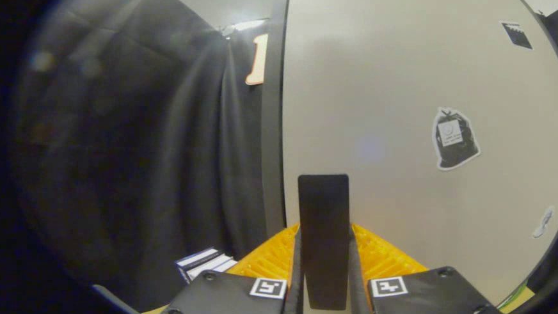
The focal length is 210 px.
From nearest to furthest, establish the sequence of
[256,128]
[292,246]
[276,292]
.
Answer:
[276,292], [292,246], [256,128]

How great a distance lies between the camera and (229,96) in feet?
1.186

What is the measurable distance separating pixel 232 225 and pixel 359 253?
28.5cm

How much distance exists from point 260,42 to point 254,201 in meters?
0.332

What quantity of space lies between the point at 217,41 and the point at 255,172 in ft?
1.015

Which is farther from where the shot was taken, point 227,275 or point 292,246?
point 292,246

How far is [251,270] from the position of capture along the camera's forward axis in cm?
8.4

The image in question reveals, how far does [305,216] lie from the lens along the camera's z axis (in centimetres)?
12.3

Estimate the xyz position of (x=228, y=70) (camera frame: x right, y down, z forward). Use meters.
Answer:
(-0.107, -0.188, 0.370)

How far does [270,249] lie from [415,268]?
0.075 meters

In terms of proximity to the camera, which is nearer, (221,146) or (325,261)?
(325,261)

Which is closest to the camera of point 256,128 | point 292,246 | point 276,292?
point 276,292

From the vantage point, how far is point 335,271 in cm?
11.6

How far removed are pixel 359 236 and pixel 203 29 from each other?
1.421 ft

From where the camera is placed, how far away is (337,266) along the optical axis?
116 mm

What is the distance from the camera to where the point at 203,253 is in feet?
0.657

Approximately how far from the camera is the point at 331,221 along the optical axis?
0.119 metres

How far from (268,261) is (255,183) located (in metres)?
0.244

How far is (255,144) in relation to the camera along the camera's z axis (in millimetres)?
340

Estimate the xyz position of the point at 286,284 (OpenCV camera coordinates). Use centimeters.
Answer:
(-0.1, 5.6, 6.6)

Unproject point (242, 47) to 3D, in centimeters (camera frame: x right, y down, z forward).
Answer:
(-8.7, -24.8, 37.0)

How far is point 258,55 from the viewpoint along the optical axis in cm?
34.6
